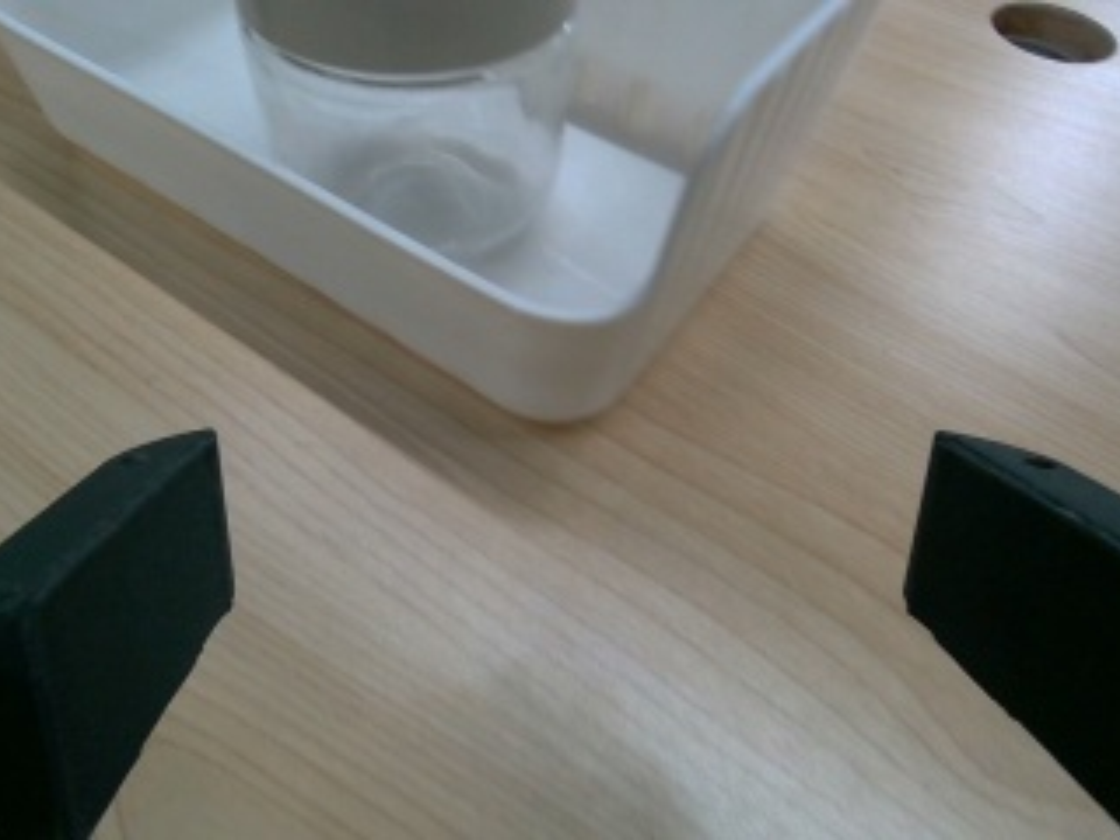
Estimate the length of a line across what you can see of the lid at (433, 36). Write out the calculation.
True span: about 6.0 cm
Endpoints: (260, 36), (547, 36)
Span in the image = 547 - 260 = 287 px
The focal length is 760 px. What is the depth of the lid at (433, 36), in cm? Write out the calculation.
Depth = focal length * true span / span in the image = 760 * 6.0 / 287 = 15.9 cm
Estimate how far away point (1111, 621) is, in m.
0.068
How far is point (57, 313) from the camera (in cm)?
21.1
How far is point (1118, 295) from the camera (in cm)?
23.0
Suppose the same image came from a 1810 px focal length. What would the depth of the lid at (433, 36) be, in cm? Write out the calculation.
Depth = focal length * true span / span in the image = 1810 * 6.0 / 287 = 37.8 cm
